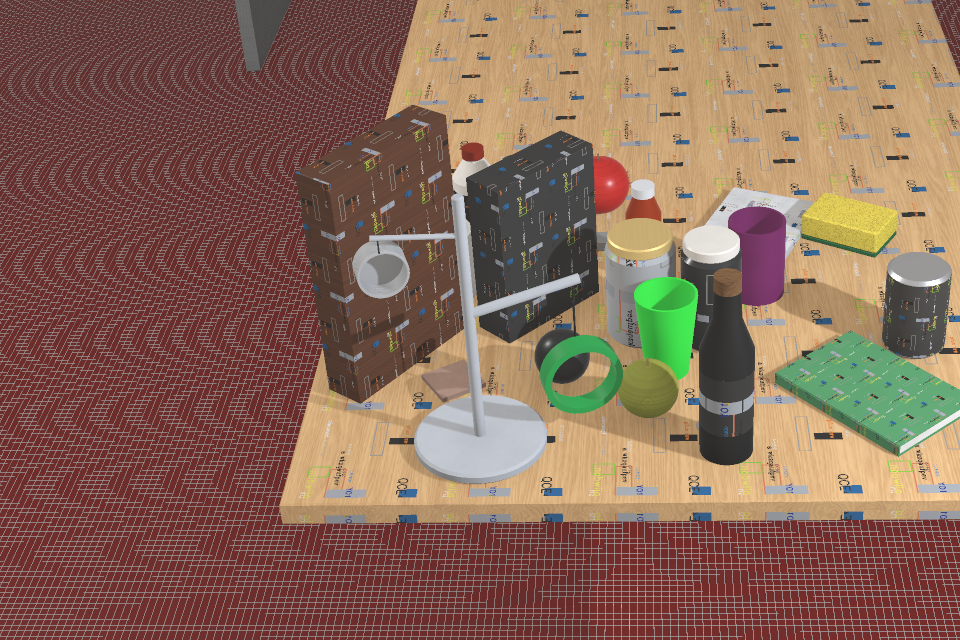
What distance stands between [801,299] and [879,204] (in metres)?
0.266

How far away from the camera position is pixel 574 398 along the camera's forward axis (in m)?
1.863

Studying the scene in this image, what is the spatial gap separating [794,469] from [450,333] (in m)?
0.486

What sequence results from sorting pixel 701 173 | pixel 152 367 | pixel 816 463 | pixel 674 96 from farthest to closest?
pixel 152 367, pixel 674 96, pixel 701 173, pixel 816 463

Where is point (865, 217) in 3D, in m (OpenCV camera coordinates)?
(0.510, -0.136, 2.152)

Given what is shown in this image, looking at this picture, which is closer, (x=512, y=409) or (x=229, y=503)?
(x=512, y=409)

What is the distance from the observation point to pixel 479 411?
6.041ft

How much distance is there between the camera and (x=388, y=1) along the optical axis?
16.861 feet

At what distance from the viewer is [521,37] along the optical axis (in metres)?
2.805

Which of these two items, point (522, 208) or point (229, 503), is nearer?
point (522, 208)

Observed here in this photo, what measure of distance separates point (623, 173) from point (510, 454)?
57.6cm

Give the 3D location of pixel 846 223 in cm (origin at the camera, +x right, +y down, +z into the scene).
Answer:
(48.3, -12.7, 214.3)

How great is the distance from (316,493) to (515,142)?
2.770ft

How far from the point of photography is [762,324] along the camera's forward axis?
79.91 inches

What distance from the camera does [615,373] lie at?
1838 mm

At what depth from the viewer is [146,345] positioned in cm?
361.3

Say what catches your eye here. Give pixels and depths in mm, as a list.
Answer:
- can (916, 305): 1899 mm
- cup (667, 321): 1885 mm

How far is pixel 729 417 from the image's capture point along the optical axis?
177.0 centimetres
